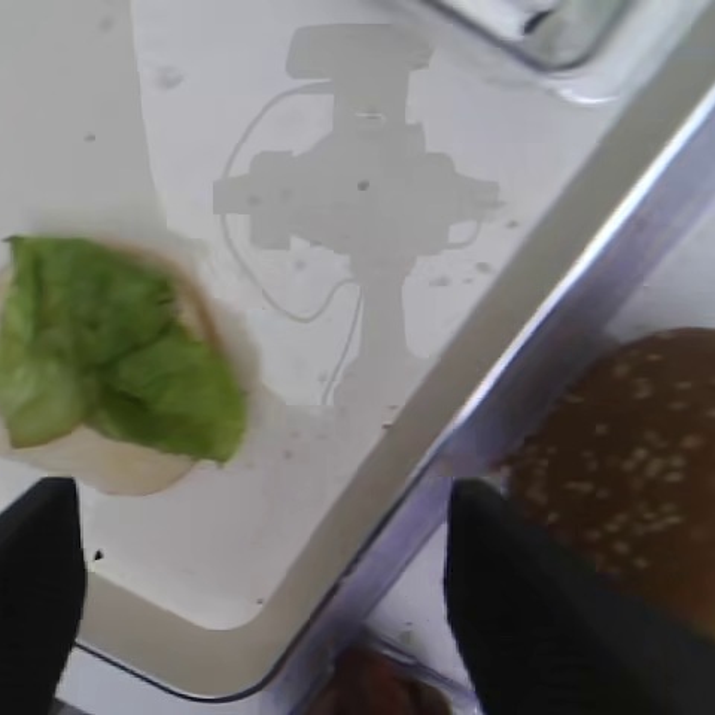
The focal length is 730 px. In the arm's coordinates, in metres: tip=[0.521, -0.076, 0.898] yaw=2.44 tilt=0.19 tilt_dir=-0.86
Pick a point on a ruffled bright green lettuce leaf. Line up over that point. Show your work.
Ruffled bright green lettuce leaf: at (107, 349)
Where the gripper would land: (332, 310)
Error right in the image ≈ -0.064 m
Error up in the image ≈ -0.007 m
Image right, in the arm's axes = (cos(yaw), sin(yaw)) = (cos(2.44), sin(2.44)) = (-0.764, 0.645)
Image up, in the arm's axes = (-sin(yaw), cos(yaw)) = (-0.645, -0.764)
Move = error right * image right + error up * image up = -0.064 * (-0.764, 0.645) + (-0.007) * (-0.645, -0.764) = (0.053, -0.036) m
Target = tip + move = (0.521, -0.076) + (0.053, -0.036) = (0.574, -0.112) m
Distance to move = sqrt(0.053^2 + (-0.036)^2) = 0.064 m
Lined up already (within 0.02 m)? 0.064 >= 0.02, so no
